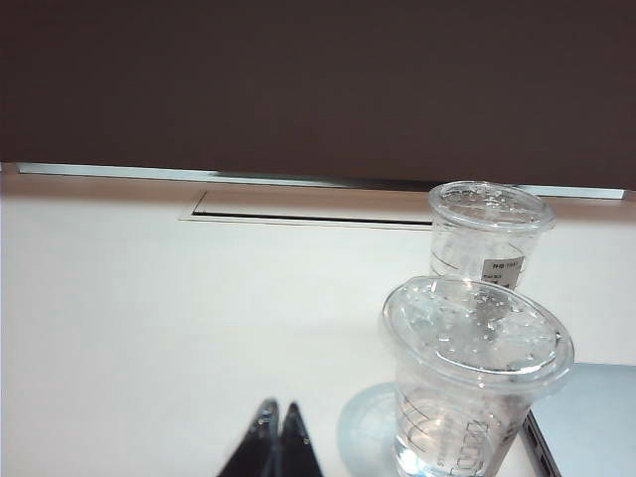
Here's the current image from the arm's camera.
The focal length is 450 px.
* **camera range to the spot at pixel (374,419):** 12.3 in
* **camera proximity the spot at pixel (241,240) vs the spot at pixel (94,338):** the spot at pixel (94,338)
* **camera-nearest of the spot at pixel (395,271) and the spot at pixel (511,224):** the spot at pixel (511,224)
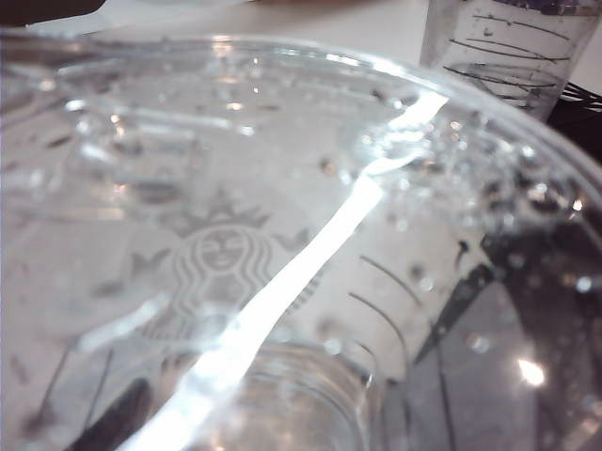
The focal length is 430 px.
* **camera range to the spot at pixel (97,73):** 13.9 in
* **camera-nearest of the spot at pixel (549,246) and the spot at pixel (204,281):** the spot at pixel (204,281)
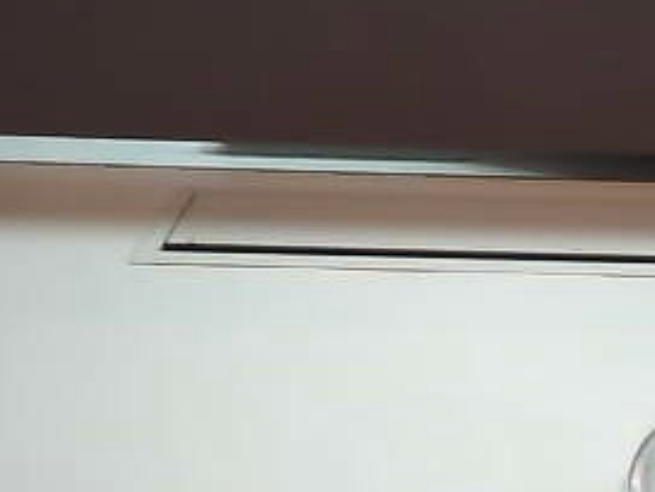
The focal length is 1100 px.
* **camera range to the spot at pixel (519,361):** 19.8 in
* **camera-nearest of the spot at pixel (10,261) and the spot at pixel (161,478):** the spot at pixel (161,478)
